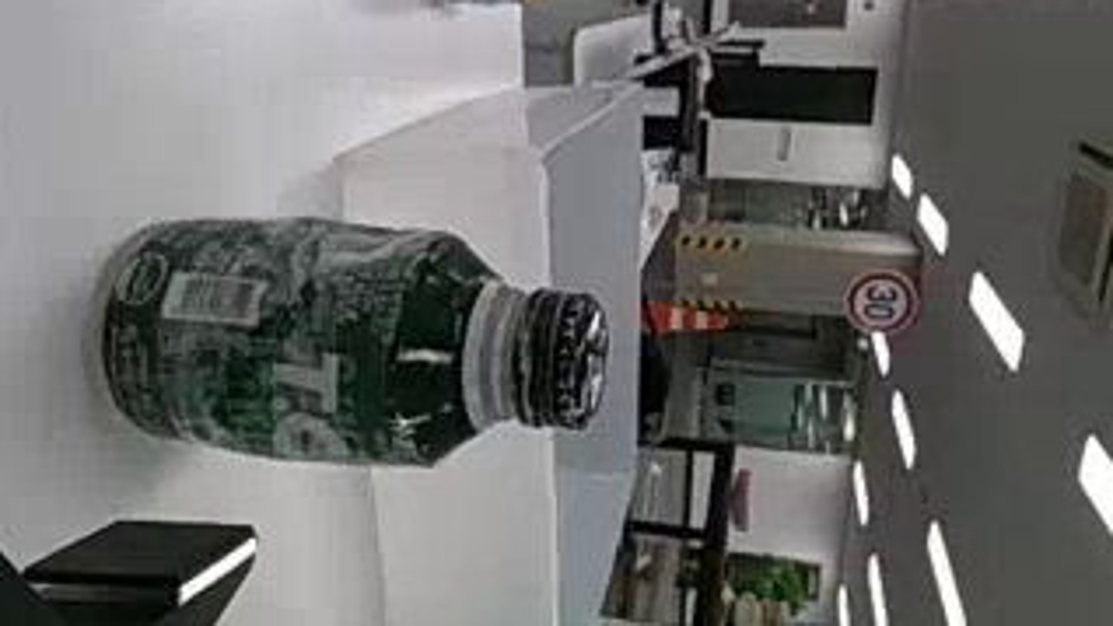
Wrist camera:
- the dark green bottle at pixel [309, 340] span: 13.7 centimeters.
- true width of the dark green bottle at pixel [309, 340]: 6.3 centimeters.
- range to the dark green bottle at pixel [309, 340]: 19.3 centimeters.
